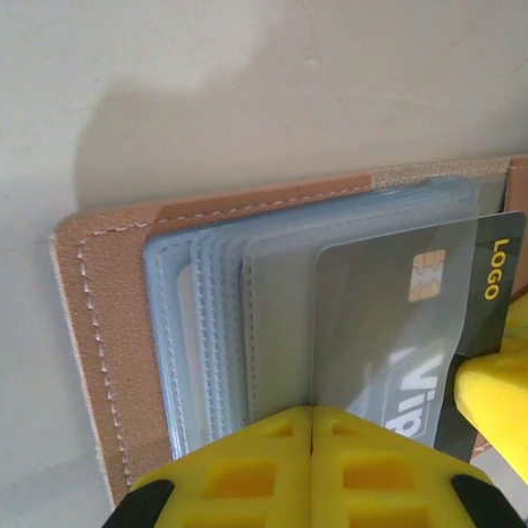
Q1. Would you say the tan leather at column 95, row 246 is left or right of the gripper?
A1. left

